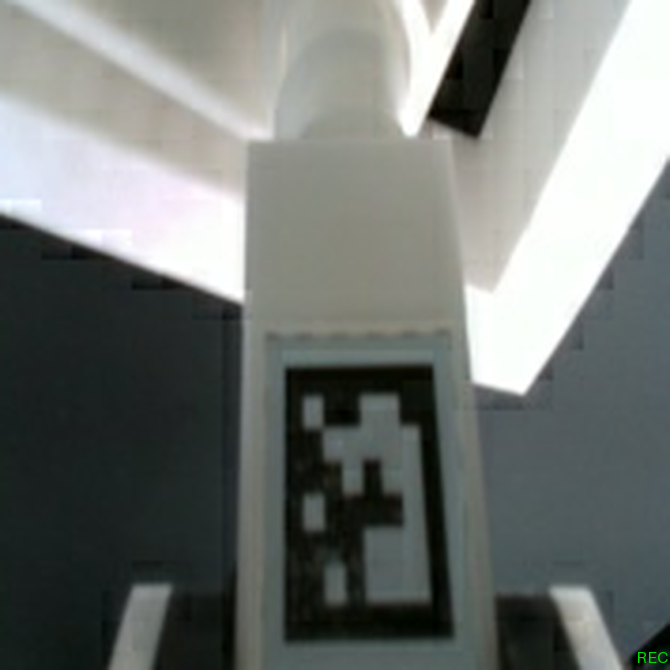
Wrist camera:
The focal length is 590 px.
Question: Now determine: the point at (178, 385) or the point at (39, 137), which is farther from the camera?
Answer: The point at (178, 385).

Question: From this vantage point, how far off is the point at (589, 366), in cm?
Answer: About 20.0 centimeters.

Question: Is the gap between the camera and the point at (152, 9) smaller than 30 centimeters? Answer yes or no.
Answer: Yes.

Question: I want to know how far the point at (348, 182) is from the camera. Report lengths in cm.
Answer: About 8.0 centimeters.

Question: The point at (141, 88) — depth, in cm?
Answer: About 12.3 centimeters.

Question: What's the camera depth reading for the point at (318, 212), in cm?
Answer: About 7.9 centimeters.

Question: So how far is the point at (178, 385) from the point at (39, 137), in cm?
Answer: About 9.7 centimeters.

